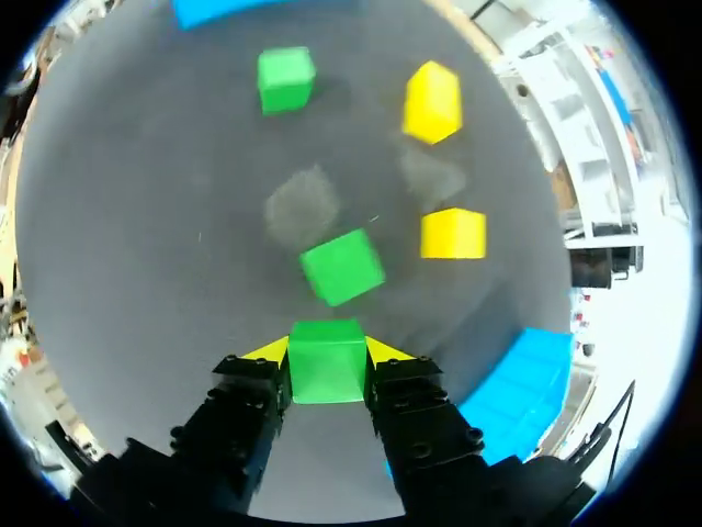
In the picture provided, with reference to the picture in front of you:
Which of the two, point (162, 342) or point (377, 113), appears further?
point (377, 113)

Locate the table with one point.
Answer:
[132, 276]

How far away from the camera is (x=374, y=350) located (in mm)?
94

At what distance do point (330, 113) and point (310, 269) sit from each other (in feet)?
0.37

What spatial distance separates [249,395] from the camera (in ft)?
0.22

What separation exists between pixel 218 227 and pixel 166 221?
4.0 centimetres

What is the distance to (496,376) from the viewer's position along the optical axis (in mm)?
172

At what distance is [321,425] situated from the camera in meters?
0.14

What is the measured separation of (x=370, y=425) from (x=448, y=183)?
203mm

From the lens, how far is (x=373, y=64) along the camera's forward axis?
5.93 inches

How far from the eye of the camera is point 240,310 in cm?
13.1

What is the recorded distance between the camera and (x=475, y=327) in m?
0.17

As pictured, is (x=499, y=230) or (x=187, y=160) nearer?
(x=187, y=160)

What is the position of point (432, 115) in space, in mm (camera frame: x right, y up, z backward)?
(66, 98, -130)

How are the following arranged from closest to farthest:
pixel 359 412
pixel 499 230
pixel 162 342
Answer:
1. pixel 162 342
2. pixel 359 412
3. pixel 499 230

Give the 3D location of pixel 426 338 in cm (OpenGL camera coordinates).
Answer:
(6.7, -6.2, -15.9)

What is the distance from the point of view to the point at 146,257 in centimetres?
11.6

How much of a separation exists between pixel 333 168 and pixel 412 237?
7.1 cm
